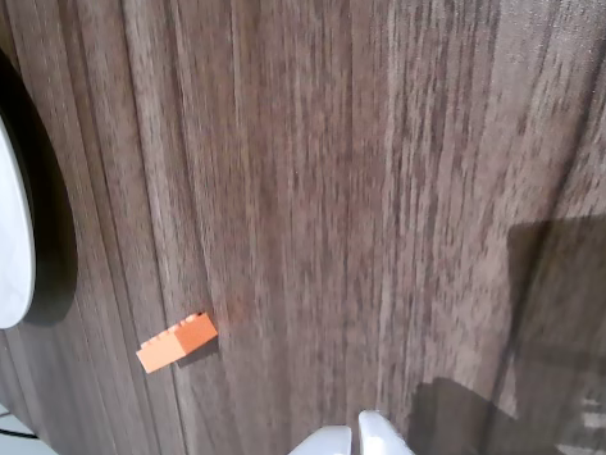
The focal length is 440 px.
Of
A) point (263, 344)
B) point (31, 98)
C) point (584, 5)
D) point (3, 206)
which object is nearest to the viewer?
point (584, 5)

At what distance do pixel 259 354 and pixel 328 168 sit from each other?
79 mm

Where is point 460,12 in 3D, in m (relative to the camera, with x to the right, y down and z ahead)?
(0.033, -0.045, 0.098)

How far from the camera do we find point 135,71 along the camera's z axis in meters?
0.163

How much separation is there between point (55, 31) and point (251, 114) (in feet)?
0.342

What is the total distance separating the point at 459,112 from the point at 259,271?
8.2 cm

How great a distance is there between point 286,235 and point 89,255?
12.9 cm

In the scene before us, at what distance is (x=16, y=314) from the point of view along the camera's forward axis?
0.793 ft

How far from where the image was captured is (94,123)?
18.7 centimetres

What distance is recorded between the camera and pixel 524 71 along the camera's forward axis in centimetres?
9.3

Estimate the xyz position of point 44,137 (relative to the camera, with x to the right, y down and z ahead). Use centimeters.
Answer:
(-12.1, -4.2, 21.4)

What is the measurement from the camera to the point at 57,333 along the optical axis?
273mm

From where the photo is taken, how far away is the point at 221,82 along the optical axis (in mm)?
141

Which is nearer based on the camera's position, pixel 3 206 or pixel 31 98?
pixel 31 98

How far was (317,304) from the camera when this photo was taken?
142 mm

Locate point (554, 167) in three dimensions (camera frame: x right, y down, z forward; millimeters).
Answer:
(52, -12, 94)

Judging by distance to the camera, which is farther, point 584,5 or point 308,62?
point 308,62

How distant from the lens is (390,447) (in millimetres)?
88

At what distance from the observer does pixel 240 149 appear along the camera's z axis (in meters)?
0.144

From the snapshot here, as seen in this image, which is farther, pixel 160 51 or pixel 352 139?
pixel 160 51

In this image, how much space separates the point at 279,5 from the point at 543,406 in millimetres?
122

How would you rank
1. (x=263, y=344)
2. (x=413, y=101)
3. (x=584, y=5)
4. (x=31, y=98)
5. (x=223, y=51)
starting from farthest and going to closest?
1. (x=31, y=98)
2. (x=263, y=344)
3. (x=223, y=51)
4. (x=413, y=101)
5. (x=584, y=5)
